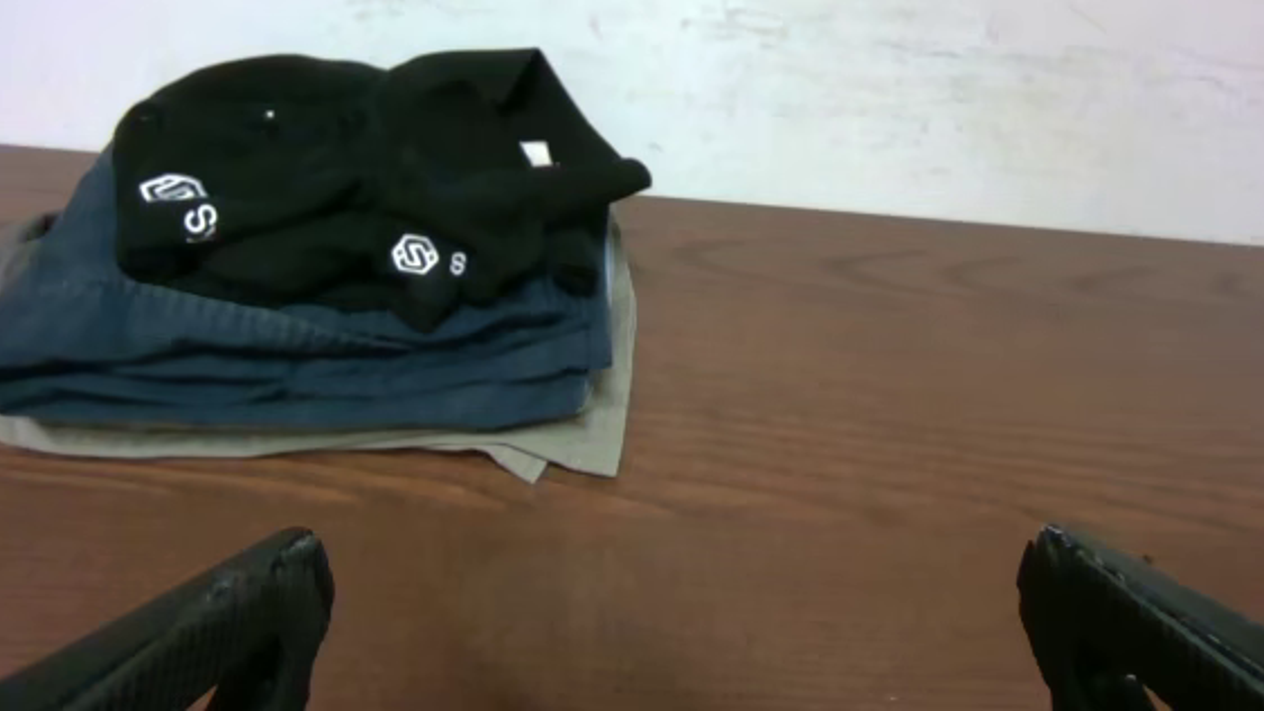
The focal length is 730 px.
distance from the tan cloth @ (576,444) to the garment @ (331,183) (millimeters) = 156
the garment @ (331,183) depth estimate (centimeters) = 31
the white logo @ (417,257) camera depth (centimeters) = 31
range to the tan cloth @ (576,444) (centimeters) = 34
